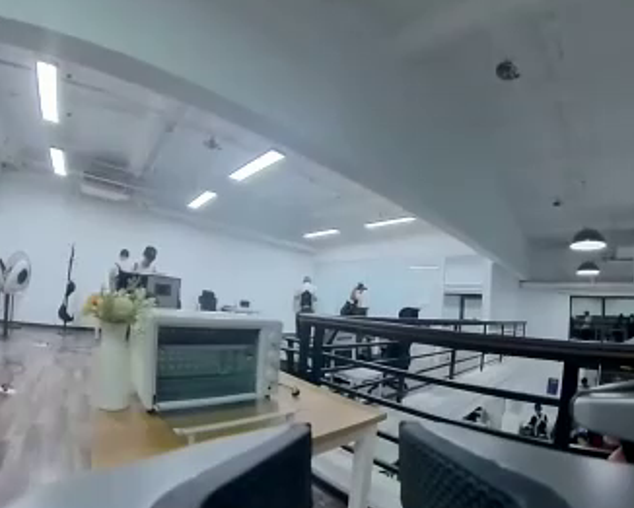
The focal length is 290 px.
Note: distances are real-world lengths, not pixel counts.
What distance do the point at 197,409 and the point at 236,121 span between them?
64.03 inches

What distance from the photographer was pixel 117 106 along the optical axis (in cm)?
354.3

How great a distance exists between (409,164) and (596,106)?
98.75 inches

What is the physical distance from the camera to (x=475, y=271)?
5.656m

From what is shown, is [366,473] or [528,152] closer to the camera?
[366,473]

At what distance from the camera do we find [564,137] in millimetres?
3019

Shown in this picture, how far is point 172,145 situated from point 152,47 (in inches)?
150.09

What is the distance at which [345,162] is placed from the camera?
7.151 ft

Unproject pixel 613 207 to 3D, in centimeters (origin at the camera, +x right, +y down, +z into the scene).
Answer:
(592.3, -113.1, 416.2)

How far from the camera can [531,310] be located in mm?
6519

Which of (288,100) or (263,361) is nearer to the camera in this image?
(263,361)

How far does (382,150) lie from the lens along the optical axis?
95.53 inches

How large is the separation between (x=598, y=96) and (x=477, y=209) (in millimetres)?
2161

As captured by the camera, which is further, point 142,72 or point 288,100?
point 288,100

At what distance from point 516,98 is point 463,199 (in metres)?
1.419

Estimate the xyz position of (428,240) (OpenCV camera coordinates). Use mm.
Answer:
(2469, -334, 6199)

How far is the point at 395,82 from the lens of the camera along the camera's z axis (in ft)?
8.446

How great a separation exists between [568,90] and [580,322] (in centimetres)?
662.1

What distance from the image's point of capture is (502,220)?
477.7cm

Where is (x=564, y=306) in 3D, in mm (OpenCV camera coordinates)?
(6620, 1309, 6092)

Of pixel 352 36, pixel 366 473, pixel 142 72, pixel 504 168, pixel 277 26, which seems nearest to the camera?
pixel 366 473

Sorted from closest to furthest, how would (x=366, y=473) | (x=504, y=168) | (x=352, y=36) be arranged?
(x=366, y=473)
(x=352, y=36)
(x=504, y=168)

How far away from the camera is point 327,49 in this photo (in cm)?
202.5
